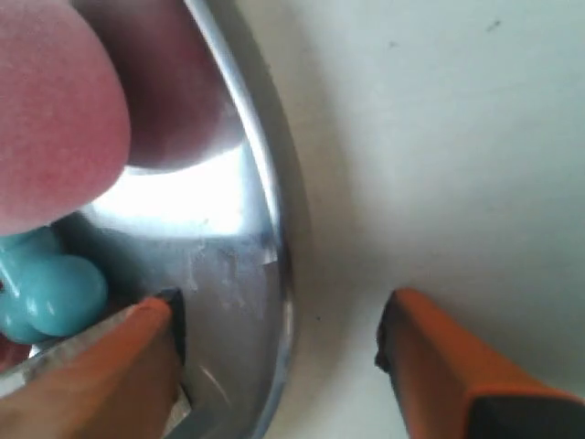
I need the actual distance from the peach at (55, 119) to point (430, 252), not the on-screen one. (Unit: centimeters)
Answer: 10.1cm.
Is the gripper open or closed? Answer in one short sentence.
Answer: The gripper is open.
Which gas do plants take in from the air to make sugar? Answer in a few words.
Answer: Carbon dioxide
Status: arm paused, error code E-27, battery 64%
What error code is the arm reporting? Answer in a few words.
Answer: E-27
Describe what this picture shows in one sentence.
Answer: An orange and black gripper reaches over the rim of a shiny metal dish holding a rounded pinkish-red object and a glossy teal object, on a pale surface.
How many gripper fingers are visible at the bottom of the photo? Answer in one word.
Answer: Two
